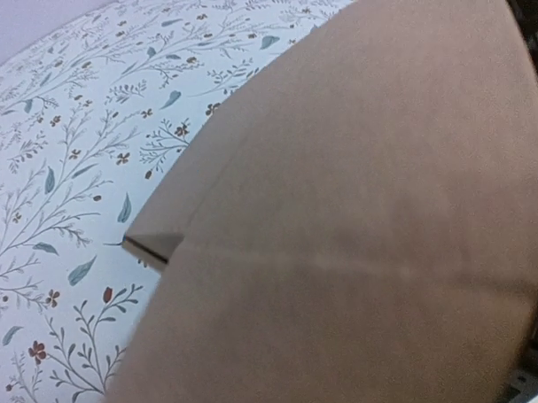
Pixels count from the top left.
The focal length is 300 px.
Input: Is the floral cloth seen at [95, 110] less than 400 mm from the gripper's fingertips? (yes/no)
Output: yes
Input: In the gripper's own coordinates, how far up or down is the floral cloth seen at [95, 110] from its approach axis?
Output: up by 65 mm
